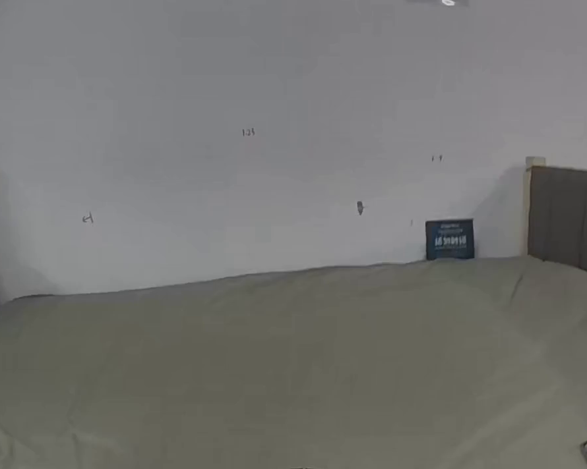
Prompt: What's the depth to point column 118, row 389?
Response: About 56.6 centimetres.

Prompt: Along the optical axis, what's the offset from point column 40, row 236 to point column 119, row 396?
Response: Around -74.2 centimetres, I think.

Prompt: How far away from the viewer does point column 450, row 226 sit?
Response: 121.8 centimetres or so.

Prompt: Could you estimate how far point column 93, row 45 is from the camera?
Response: Its depth is about 116.1 centimetres.

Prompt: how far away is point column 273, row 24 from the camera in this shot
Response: It's roughly 113.7 centimetres from the lens.

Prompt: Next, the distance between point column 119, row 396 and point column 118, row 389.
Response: approx 2.6 centimetres

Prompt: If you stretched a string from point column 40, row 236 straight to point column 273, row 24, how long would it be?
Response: It comes to 115.3 centimetres.

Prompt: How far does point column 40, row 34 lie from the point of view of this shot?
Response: Roughly 114.9 centimetres.

